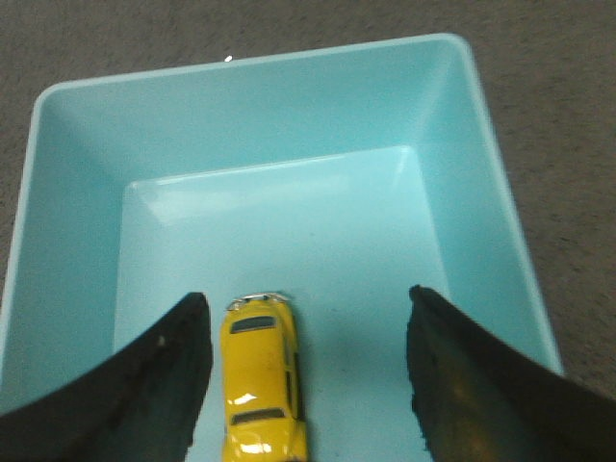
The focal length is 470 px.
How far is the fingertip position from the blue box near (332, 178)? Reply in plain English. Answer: Distance from the fingertips to the blue box: 9.2 inches.
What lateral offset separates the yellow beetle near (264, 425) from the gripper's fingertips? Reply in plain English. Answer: The left-right offset of the yellow beetle with respect to the end effector is 0.8 inches to the left.
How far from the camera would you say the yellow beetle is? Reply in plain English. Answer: The yellow beetle lies at roughly 9.5 inches from the camera.
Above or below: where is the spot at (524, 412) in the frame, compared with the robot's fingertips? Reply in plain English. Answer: In the frame, the spot at (524, 412) is below the robot's fingertips.
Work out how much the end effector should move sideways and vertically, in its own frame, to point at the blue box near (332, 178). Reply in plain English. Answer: Aligning the claw with the blue box near (332, 178) in the end effector's frame takes 0.8 inches to the right and 1.0 inches down.
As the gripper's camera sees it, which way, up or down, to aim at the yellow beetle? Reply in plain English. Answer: To face the yellow beetle head-on, the arm should shift in its camera frame down.
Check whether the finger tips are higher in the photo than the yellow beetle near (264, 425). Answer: Yes.
